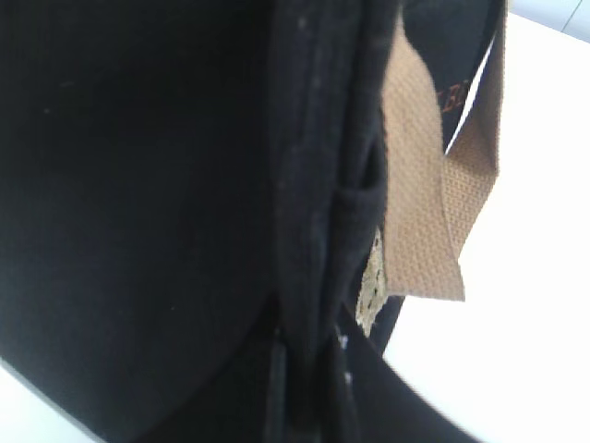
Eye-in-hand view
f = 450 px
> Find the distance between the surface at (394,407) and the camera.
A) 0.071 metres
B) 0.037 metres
A)
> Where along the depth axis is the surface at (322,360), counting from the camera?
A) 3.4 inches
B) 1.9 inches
A)
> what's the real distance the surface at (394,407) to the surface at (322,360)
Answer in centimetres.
1.9 centimetres
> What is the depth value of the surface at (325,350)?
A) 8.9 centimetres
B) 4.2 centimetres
A)
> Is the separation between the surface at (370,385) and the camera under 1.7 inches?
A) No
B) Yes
A)
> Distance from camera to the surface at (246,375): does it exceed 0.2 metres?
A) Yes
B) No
B)
